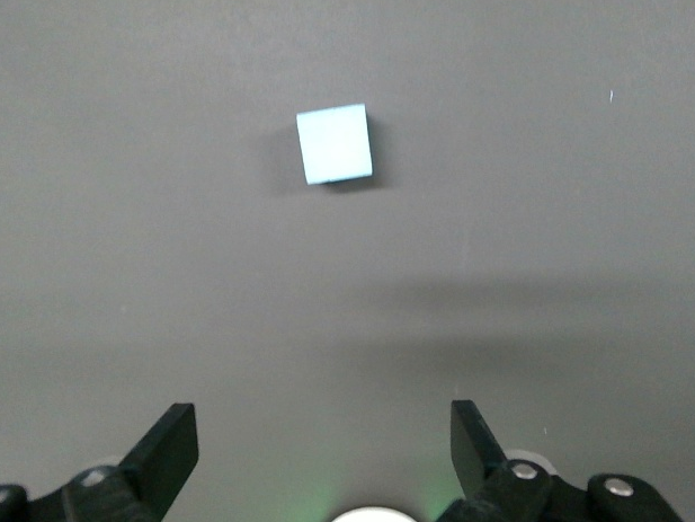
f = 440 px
* **far object pixel (69, 280) vs pixel (675, 167):** Pixel (69, 280)
* **far object pixel (568, 370) vs pixel (352, 35):** Pixel (568, 370)
* **point-to-point distance pixel (675, 167)–pixel (284, 351):** 44.4 centimeters
* **pixel (568, 370) / pixel (240, 43) distance:** 48.3 centimeters
* **distance pixel (69, 280) to pixel (238, 281):** 19.4 centimeters
* **deeper object, pixel (240, 43) vs pixel (284, 351):** Pixel (284, 351)
* **pixel (238, 281) distance to camera:** 47.7 centimeters
